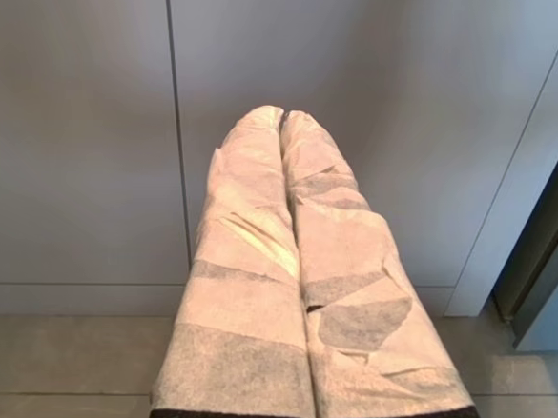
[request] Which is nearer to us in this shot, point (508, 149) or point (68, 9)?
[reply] Point (68, 9)
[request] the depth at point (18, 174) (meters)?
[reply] 0.848 meters
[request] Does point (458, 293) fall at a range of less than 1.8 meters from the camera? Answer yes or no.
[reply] Yes
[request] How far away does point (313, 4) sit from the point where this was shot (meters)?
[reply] 0.689 meters
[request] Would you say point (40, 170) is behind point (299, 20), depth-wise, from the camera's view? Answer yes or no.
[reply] Yes
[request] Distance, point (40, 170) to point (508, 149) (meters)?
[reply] 0.647 meters
